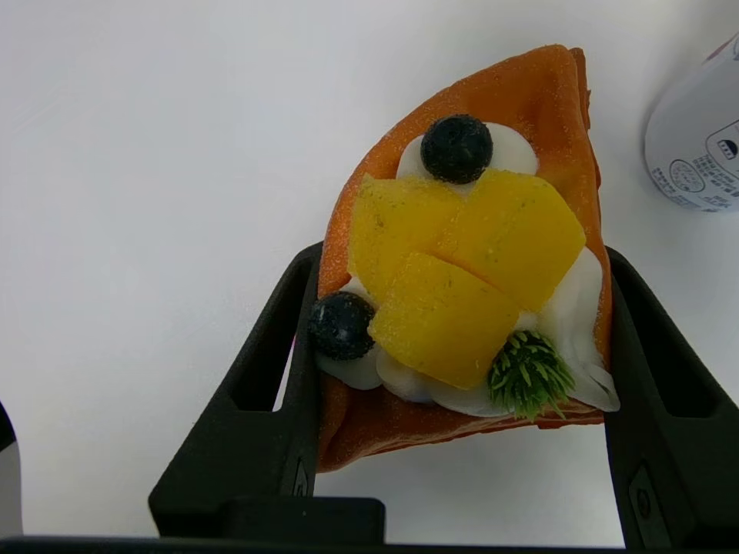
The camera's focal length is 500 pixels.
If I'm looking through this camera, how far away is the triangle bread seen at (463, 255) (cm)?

8.9 cm

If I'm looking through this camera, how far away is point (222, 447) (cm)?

8.2 cm

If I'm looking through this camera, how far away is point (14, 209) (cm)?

20.6 cm

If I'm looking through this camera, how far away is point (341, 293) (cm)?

10.0 cm

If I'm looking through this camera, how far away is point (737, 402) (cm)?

17.4 cm

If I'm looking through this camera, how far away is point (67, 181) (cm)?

20.4 cm

